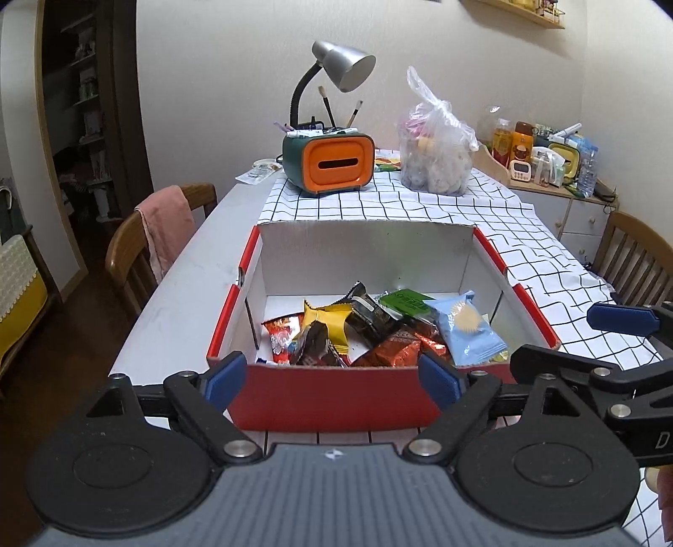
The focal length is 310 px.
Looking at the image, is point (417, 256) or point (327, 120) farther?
point (327, 120)

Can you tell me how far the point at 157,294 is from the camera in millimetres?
420

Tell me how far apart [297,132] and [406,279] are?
0.448 meters

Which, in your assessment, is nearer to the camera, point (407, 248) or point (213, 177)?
point (407, 248)

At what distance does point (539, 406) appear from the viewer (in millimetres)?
65

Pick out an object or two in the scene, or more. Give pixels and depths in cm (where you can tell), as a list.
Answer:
- yellow pack (330, 322)
- grey desk lamp (343, 65): 66.3 cm
- light blue biscuit pack (465, 328): 27.9 cm
- brown chocolate pack (313, 347): 24.5 cm
- clear plastic bag (435, 156)
- red cardboard box (332, 400): 21.9 cm

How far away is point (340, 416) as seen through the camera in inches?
9.39

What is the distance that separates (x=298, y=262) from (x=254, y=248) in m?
0.072

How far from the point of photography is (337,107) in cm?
97.3

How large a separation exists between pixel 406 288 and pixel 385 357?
0.162 m

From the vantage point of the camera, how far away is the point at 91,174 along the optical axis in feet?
7.638

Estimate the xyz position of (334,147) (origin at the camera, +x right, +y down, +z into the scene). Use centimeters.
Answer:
(0.4, -29.5, 65.1)

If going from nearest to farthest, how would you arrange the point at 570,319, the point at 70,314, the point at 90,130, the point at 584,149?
the point at 570,319 < the point at 584,149 < the point at 70,314 < the point at 90,130

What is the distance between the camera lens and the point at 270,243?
374mm

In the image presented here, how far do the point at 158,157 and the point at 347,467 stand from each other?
4.281 ft

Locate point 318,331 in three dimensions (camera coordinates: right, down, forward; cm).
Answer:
(-1.2, 4.0, 24.5)

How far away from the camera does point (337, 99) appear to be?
954 mm

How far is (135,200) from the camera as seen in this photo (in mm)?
2276
